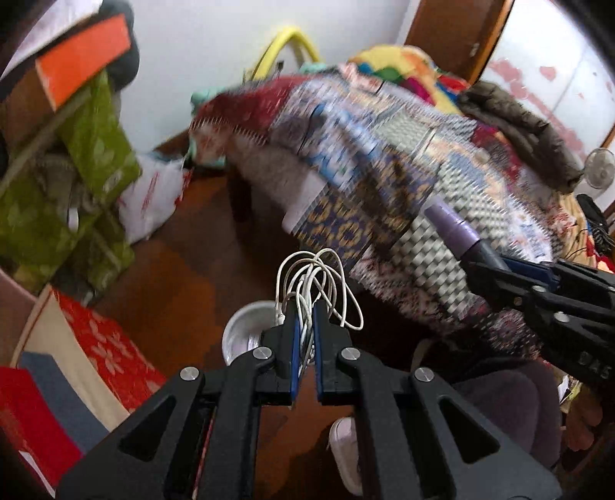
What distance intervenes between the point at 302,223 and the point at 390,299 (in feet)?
0.71

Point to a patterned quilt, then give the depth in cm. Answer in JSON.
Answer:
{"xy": [404, 162], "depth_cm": 36.5}

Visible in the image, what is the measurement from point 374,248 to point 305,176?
0.17 meters

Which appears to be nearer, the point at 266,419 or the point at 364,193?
the point at 364,193

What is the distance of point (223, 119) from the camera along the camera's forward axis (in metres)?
0.42

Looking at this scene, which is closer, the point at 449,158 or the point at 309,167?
the point at 309,167

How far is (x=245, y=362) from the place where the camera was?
72 millimetres

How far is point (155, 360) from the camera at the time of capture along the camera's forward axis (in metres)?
0.53

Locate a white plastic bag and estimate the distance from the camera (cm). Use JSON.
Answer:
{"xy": [154, 196], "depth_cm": 66.0}

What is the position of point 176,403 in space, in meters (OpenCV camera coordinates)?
(-0.041, 0.049, 0.054)

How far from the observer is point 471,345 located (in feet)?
1.23

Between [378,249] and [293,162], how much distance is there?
0.21 m

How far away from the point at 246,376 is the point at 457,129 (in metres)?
0.82

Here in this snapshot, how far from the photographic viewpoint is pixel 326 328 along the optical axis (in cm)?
9.4

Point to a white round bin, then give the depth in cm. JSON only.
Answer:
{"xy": [246, 335], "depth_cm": 57.4}

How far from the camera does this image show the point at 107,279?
0.56 meters

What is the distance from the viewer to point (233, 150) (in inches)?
18.08

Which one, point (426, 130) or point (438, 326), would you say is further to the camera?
point (426, 130)

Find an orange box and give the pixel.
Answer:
[85, 58]

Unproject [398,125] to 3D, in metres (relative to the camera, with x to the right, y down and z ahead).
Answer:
(0.203, -0.274, 0.453)

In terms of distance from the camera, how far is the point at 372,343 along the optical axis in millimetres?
674
